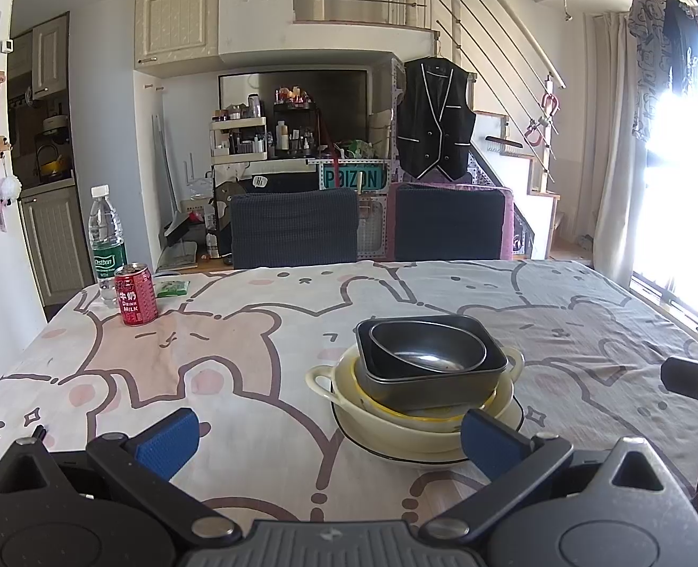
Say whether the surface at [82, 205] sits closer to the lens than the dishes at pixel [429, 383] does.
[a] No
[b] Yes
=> [a] No
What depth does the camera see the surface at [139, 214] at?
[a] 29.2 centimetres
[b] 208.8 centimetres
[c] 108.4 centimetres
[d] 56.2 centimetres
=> [b] 208.8 centimetres
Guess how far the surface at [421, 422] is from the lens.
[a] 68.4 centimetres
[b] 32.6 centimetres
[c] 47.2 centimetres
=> [b] 32.6 centimetres
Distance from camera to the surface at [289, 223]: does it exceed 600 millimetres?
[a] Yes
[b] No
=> [a] Yes
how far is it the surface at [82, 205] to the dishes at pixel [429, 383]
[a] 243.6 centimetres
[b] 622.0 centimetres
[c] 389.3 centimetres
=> [a] 243.6 centimetres
